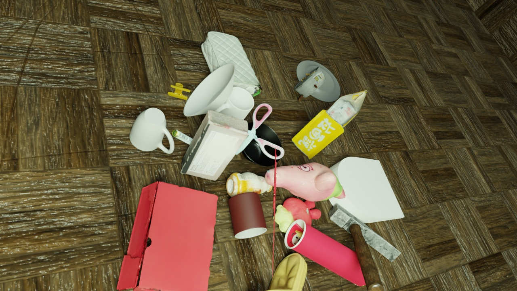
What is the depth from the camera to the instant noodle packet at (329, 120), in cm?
107.0
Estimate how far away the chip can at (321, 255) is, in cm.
86.3
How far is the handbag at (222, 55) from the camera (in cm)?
105.7
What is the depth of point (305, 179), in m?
0.860
